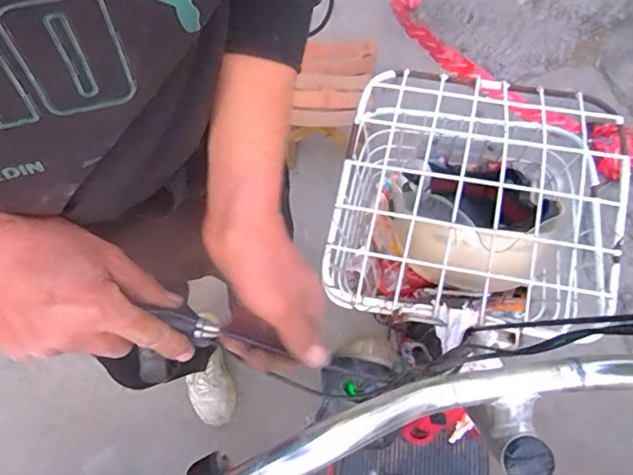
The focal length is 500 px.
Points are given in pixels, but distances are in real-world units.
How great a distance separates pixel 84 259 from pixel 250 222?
0.108 m

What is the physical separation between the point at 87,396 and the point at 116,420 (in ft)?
0.308

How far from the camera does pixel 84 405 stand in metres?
1.245

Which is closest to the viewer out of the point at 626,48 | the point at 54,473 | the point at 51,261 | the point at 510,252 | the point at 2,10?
the point at 2,10

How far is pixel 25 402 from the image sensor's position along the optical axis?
1.261m

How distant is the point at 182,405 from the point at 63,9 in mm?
1181

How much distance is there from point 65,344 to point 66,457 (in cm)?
107.4

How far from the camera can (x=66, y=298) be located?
0.318 m

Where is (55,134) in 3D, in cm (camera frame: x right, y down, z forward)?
(-13.9, -5.5, 27.1)

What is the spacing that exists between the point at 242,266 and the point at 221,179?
0.208ft

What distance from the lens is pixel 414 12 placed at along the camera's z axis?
1.575 meters

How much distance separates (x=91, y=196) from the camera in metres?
0.334

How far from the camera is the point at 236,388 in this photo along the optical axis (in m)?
1.263

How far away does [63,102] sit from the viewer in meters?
0.258

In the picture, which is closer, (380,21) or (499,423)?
(499,423)

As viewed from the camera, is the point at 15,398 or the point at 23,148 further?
the point at 15,398

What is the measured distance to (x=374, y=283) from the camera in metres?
0.740

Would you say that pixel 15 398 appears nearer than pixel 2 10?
No

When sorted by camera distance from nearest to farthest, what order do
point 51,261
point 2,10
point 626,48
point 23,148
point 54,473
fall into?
point 2,10 < point 23,148 < point 51,261 < point 54,473 < point 626,48

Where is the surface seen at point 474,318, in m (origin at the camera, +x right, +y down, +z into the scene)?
(0.178, 0.091, 0.557)

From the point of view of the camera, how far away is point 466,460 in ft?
2.910

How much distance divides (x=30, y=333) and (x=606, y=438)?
1338 mm

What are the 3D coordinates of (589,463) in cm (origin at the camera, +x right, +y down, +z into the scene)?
(67.4, 55.6, 121.6)
